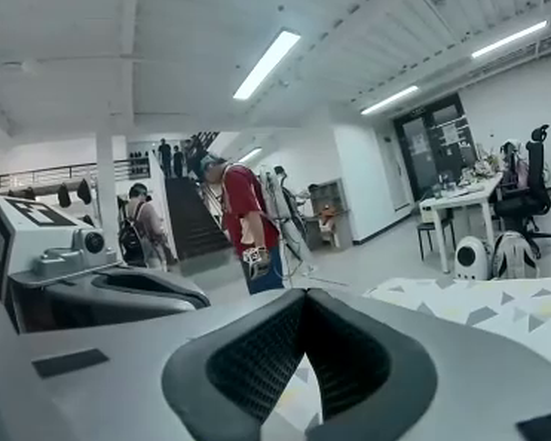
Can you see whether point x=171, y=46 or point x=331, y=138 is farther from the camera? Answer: point x=331, y=138
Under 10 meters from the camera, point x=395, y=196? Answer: yep
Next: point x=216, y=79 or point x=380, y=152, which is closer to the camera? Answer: point x=216, y=79
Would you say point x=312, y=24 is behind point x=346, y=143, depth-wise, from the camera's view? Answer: nope
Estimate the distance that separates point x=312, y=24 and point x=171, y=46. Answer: ~1.57 meters
